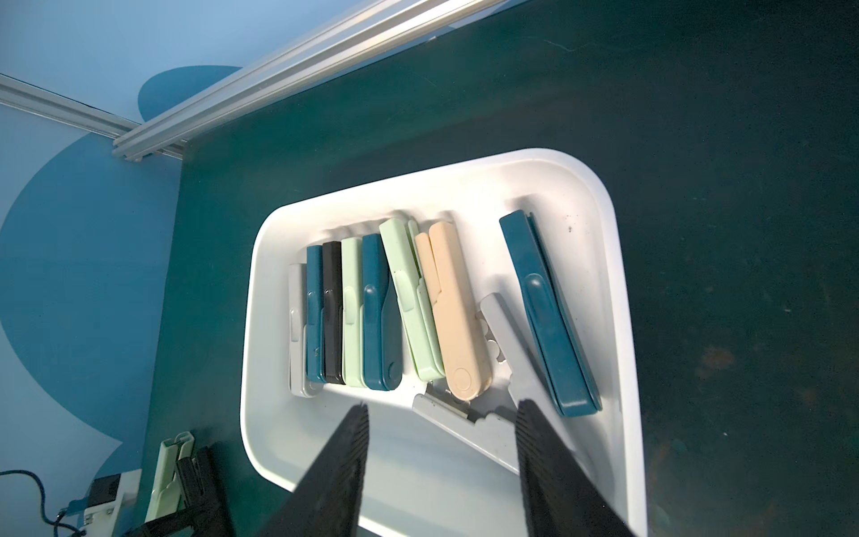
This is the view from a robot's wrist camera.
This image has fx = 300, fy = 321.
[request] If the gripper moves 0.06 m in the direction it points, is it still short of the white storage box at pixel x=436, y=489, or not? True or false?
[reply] true
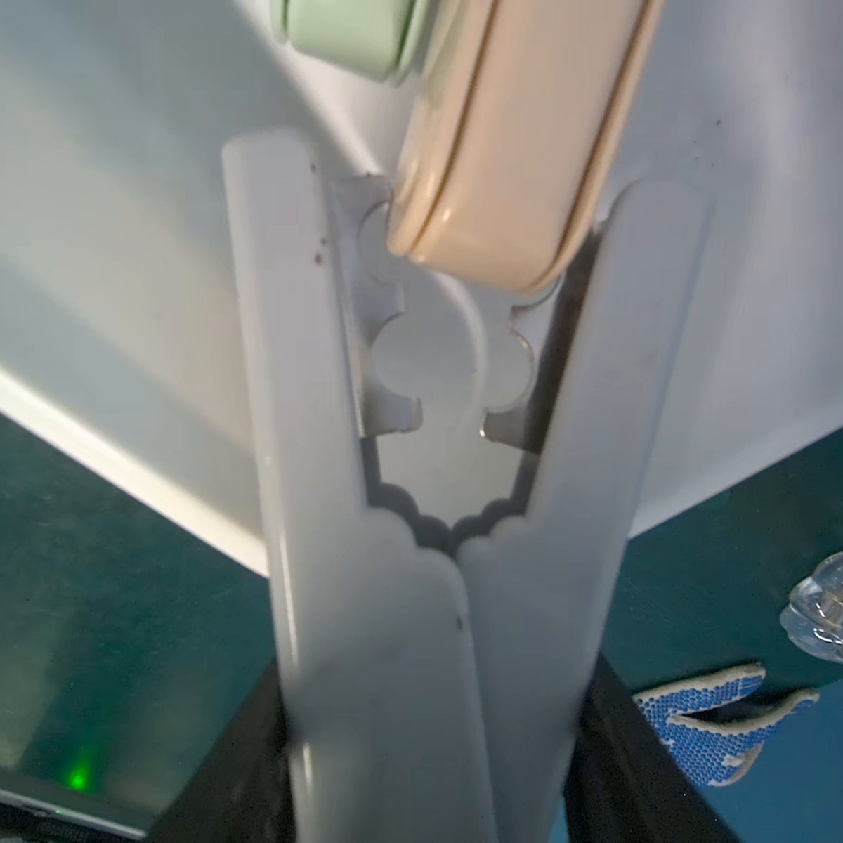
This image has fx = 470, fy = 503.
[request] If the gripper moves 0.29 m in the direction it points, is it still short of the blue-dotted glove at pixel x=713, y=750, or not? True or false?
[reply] false
